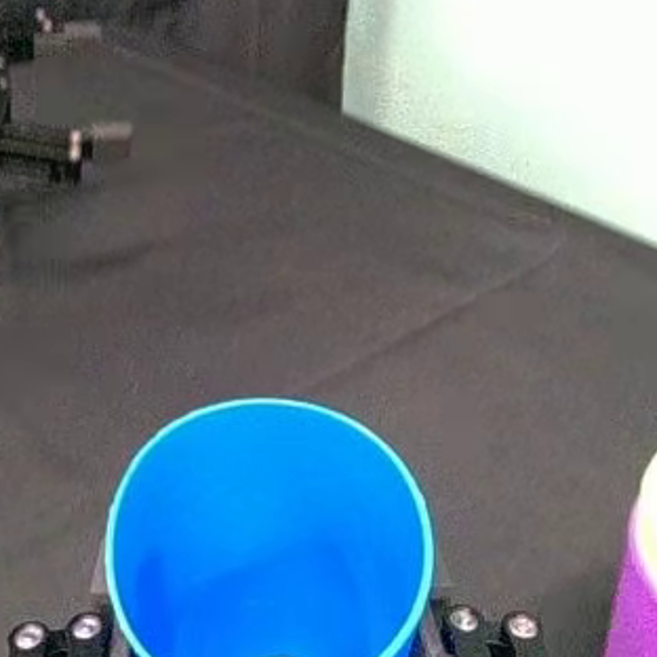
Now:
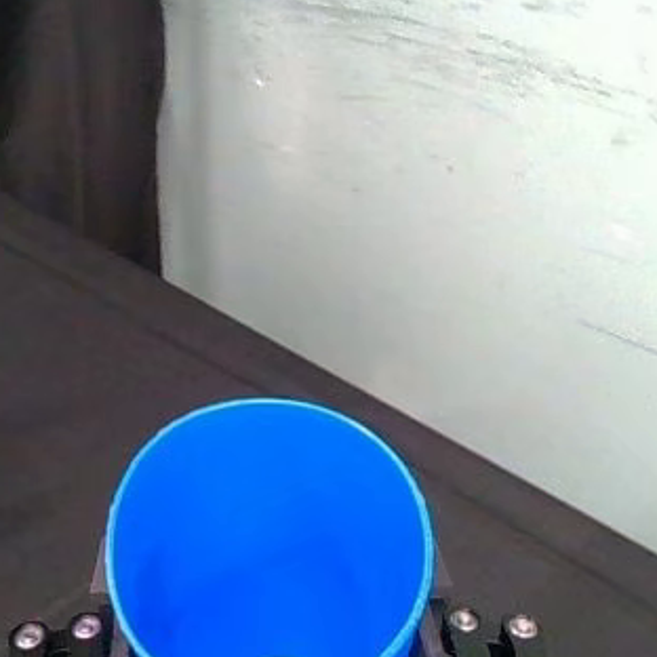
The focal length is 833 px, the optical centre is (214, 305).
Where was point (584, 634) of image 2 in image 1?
out of view
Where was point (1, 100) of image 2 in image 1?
out of view
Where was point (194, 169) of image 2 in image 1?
[371, 51]
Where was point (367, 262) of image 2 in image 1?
[566, 141]
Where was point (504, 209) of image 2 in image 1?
out of view
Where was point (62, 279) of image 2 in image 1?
[262, 116]
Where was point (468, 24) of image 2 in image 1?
out of view
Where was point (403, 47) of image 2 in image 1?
out of view
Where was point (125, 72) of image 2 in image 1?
out of view
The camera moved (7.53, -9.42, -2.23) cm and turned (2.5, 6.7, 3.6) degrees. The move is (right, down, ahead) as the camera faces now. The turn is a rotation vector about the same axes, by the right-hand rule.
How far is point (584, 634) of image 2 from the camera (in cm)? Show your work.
In image 1: out of view, so can't triangulate
Estimated depth ≈ 37.6 cm
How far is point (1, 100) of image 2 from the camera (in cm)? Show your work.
In image 1: out of view, so can't triangulate
Estimated depth ≈ 89.5 cm
